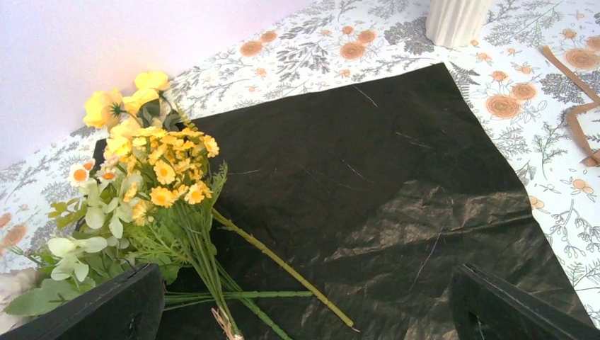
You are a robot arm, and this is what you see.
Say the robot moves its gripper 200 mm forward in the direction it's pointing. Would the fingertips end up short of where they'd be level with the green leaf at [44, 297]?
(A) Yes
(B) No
(B)
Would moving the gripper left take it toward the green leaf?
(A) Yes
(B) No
(A)
